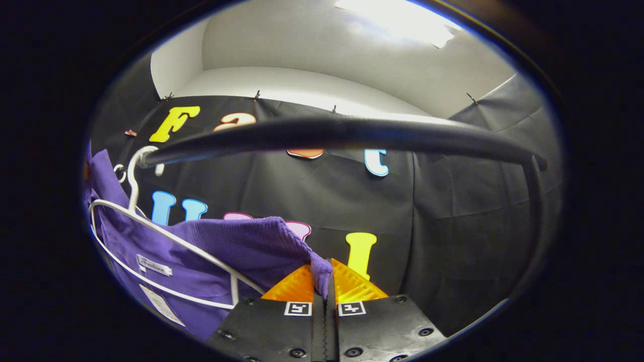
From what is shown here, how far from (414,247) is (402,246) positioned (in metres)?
0.091

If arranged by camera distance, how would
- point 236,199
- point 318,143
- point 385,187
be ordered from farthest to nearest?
point 385,187 > point 236,199 > point 318,143

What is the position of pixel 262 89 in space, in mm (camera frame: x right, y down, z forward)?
(-531, -956, 1110)

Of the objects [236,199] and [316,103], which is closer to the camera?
[236,199]

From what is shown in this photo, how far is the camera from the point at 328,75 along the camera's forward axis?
1.499 meters

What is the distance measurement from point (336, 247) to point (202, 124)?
96.7 cm

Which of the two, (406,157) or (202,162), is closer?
(202,162)

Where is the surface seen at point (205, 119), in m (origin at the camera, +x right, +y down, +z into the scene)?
(-0.654, -0.409, 0.643)

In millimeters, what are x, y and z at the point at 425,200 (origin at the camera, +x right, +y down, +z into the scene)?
(605, 103, 816)

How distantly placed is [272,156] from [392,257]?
805 mm

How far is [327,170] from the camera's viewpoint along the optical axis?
0.755 meters

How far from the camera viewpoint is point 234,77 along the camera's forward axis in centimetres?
109.8

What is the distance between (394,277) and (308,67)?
2.282m

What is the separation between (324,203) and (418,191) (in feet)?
2.028

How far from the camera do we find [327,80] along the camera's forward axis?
4.650 feet

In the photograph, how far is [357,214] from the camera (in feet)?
2.330

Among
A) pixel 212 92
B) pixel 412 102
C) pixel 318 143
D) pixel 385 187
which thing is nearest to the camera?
pixel 318 143

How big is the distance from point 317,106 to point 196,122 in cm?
84.7

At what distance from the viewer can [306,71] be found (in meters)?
1.428

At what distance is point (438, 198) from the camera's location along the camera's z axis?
29.45 inches

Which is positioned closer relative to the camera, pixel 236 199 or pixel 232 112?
pixel 236 199

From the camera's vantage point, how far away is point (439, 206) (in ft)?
2.377

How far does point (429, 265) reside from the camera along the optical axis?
24.22 inches
